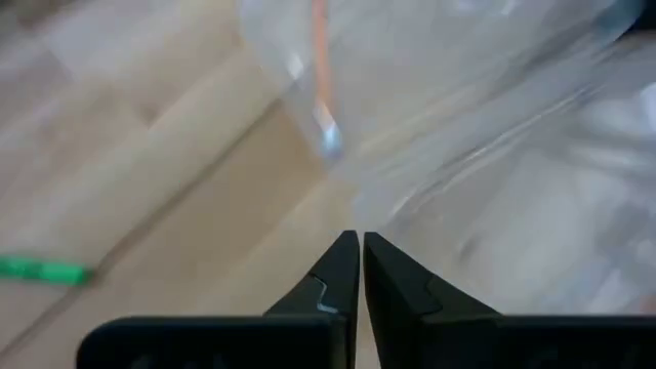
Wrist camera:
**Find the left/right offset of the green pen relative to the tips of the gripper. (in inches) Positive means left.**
6.5

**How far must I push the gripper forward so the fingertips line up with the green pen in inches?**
1.7

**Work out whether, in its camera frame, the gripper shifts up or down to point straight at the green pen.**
down

